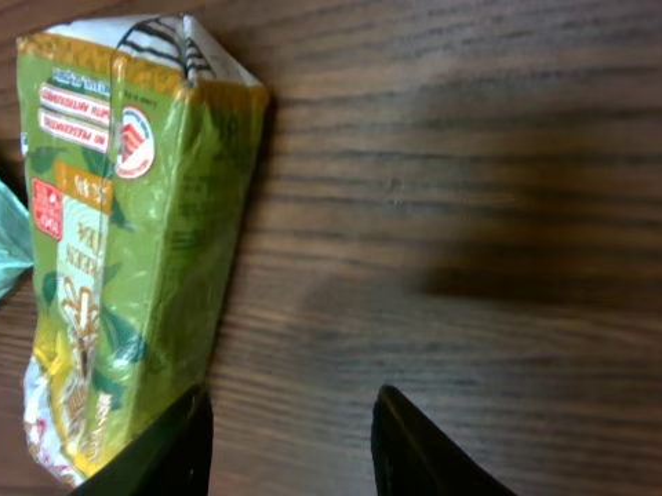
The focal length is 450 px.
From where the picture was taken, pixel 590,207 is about 0.107 m away.
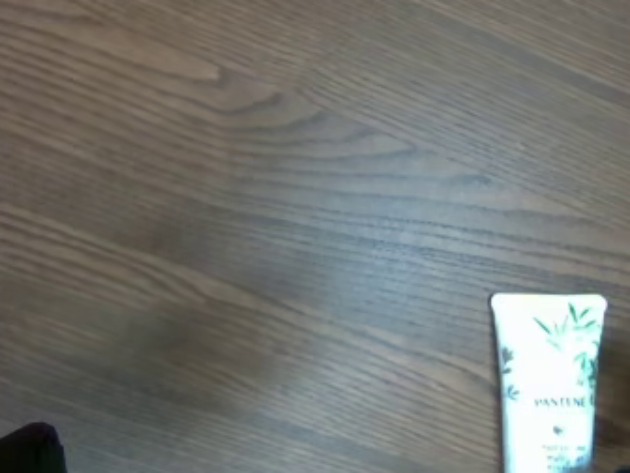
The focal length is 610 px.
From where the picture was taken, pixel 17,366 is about 0.373 m away.
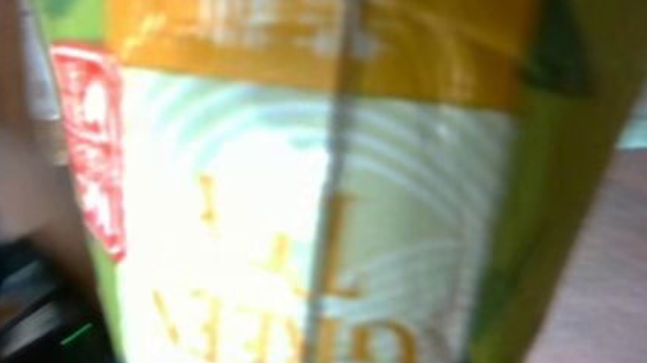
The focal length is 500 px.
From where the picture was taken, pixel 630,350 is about 0.170 m away.
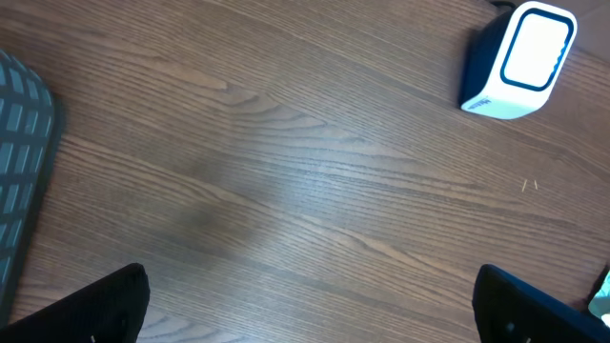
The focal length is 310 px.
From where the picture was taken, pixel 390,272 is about 0.408 m away.
